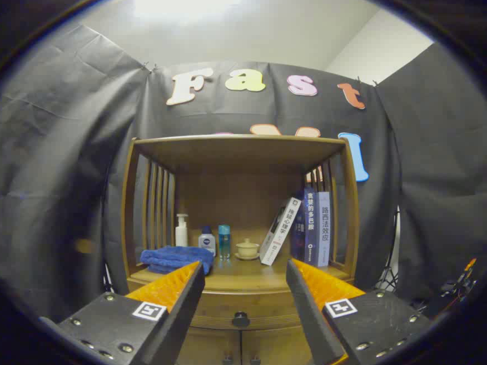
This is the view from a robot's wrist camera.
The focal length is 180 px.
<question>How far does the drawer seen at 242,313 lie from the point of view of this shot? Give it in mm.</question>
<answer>Looks like 294mm.</answer>
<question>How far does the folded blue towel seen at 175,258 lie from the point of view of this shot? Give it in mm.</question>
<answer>Looks like 400mm.</answer>
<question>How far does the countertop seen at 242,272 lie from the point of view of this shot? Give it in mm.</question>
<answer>Looks like 447mm.</answer>
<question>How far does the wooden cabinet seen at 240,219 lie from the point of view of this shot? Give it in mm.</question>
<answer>Looks like 702mm.</answer>
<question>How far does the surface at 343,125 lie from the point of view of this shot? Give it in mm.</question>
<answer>Looks like 865mm.</answer>
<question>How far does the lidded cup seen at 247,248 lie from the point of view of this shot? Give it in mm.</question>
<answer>Looks like 567mm.</answer>
